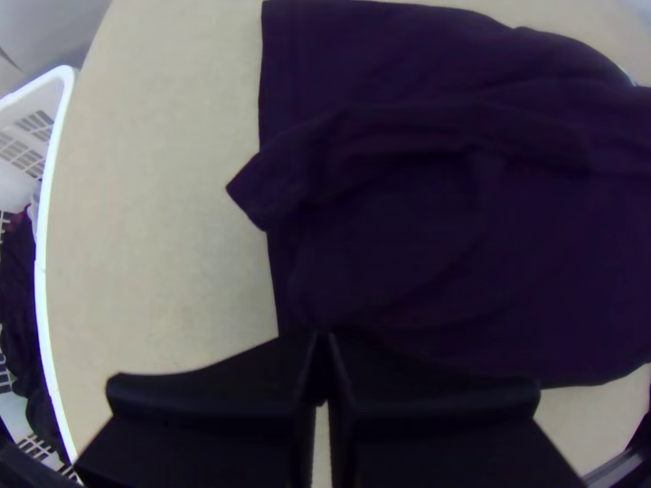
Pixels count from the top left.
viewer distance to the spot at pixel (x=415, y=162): 0.17 m
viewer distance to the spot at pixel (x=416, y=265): 0.16 m
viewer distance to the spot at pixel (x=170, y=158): 0.19 m
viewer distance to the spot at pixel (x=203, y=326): 0.18 m
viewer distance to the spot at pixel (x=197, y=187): 0.18 m
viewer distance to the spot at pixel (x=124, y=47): 0.20 m
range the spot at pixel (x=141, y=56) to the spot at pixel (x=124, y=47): 0.03 m
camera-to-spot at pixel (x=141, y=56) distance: 0.20 m
